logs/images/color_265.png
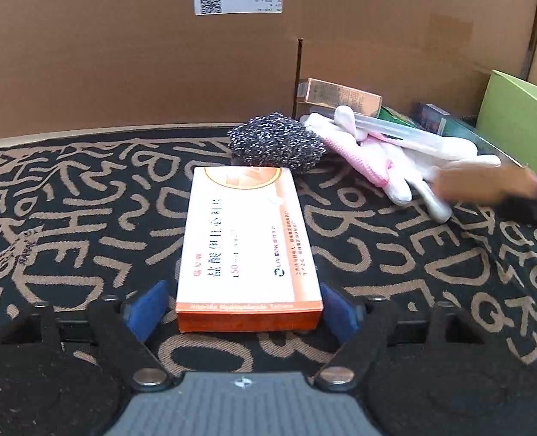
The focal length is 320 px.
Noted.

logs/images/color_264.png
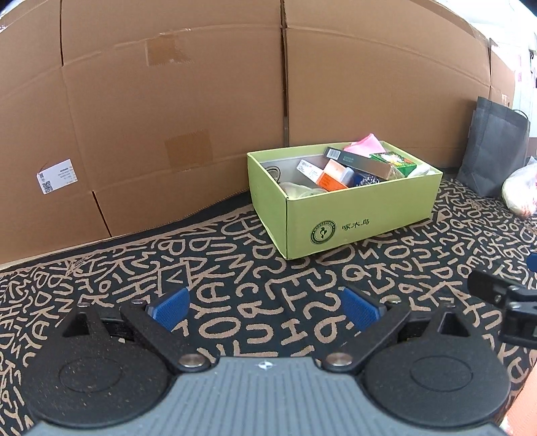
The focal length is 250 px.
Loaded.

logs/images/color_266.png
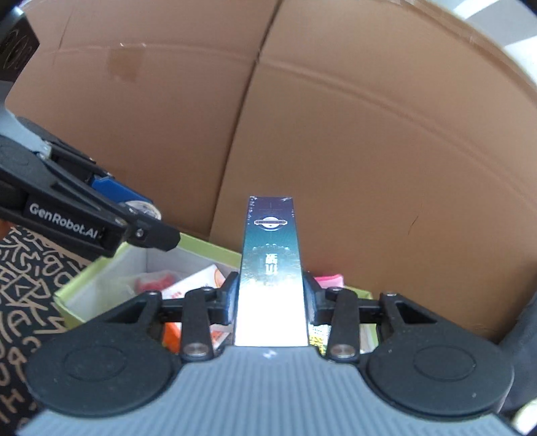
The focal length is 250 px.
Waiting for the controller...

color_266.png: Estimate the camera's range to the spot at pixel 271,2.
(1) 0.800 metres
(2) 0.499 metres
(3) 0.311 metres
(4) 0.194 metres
4
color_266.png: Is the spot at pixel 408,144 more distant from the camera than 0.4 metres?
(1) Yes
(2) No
2
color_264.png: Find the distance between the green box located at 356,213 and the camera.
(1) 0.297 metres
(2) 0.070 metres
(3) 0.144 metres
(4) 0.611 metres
1
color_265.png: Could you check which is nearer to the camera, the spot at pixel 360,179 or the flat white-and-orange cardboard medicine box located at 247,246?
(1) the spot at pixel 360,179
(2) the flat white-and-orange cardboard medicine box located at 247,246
2
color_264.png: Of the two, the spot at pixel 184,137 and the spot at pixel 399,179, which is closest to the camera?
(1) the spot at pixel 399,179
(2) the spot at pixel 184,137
1
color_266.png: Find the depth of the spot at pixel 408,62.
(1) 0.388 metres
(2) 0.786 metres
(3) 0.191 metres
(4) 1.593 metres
3
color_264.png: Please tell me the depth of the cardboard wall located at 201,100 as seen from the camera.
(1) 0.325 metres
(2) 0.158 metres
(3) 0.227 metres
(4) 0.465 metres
1
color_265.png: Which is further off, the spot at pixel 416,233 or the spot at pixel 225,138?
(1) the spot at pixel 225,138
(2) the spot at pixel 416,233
1
